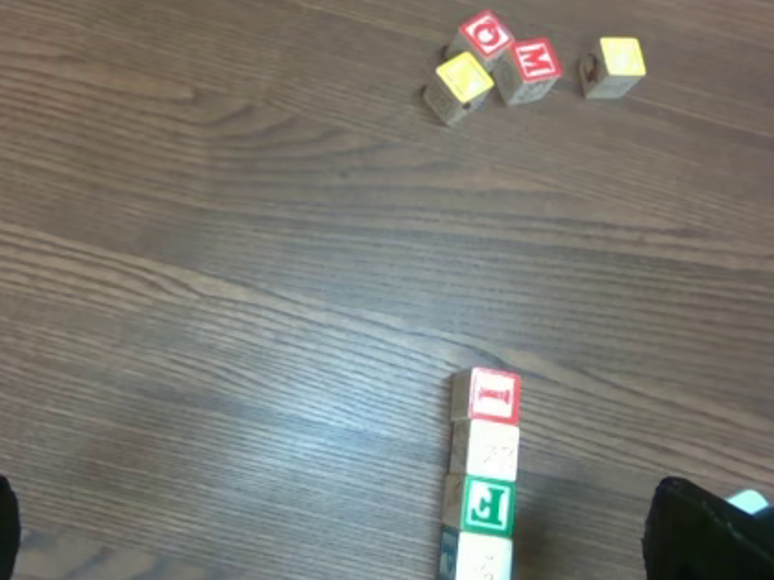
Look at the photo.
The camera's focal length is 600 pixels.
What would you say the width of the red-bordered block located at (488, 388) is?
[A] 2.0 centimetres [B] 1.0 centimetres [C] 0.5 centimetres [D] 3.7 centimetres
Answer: [D] 3.7 centimetres
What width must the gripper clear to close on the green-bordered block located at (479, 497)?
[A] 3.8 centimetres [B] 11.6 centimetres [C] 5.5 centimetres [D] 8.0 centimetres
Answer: [A] 3.8 centimetres
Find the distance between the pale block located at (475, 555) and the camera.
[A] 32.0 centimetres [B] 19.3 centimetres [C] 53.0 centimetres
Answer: [A] 32.0 centimetres
